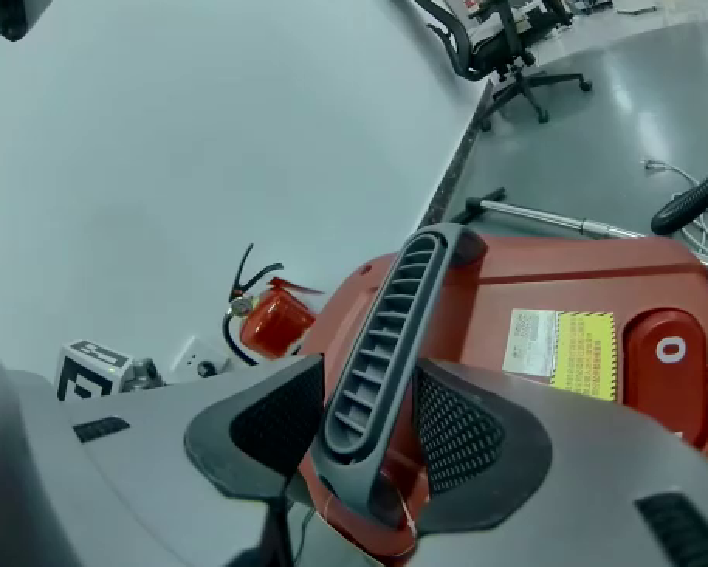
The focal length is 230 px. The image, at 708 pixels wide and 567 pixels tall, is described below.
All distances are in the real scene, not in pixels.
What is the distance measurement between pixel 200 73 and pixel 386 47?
78.4 centimetres

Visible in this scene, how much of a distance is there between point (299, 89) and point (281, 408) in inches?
28.49

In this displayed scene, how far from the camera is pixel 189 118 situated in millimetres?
372

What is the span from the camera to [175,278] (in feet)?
1.330

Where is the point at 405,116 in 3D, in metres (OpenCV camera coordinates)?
(0.194, -0.638, 0.747)

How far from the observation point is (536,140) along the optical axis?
729 mm

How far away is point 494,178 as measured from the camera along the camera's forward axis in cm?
79.4

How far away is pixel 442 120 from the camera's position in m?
0.896

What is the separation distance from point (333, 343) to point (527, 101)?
1.700m

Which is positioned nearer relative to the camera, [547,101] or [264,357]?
[264,357]

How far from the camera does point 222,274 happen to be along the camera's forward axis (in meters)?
0.459

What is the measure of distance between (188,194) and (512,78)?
68.28 inches

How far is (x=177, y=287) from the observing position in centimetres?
40.8

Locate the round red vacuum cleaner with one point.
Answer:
(600, 293)

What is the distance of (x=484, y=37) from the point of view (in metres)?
0.596

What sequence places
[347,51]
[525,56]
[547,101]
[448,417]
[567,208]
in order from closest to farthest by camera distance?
1. [448,417]
2. [567,208]
3. [347,51]
4. [525,56]
5. [547,101]

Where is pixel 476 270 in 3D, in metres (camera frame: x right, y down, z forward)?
(0.072, -0.006, 0.128)

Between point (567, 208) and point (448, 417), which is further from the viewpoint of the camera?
point (567, 208)
